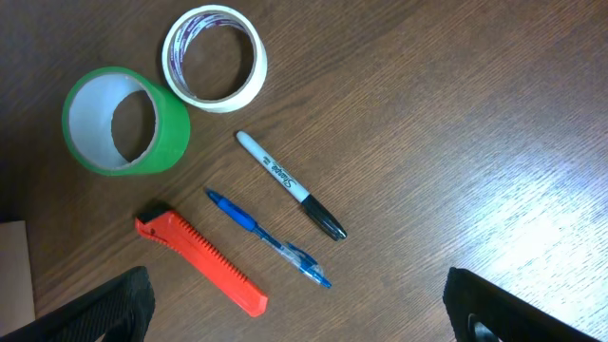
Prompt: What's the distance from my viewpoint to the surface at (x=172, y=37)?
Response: Around 27.2 cm.

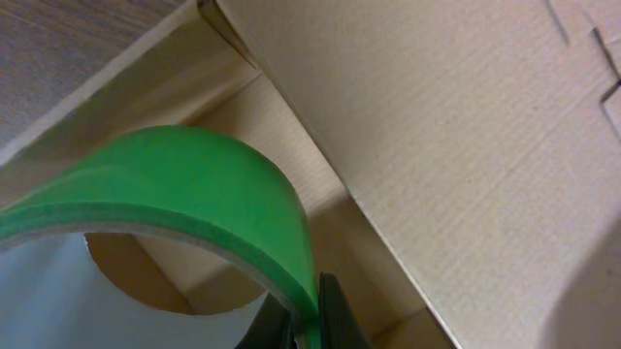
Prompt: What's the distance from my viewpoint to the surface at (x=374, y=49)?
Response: Around 10.1 cm.

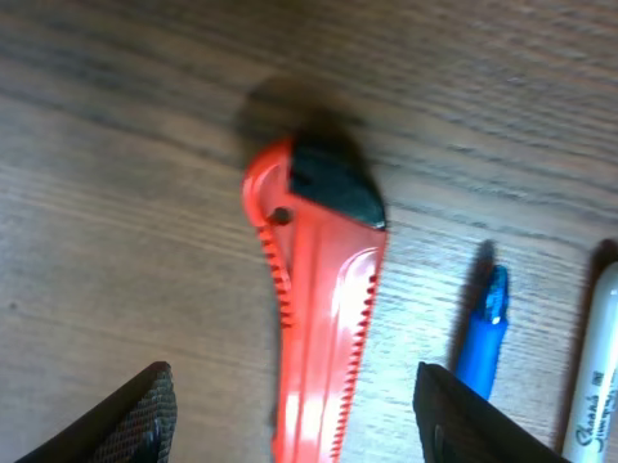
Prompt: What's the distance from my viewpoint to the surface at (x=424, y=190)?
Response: Around 11.7 cm.

